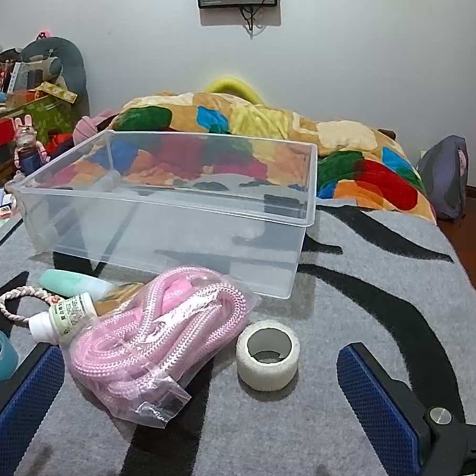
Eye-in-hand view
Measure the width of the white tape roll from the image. roughly 3.5cm
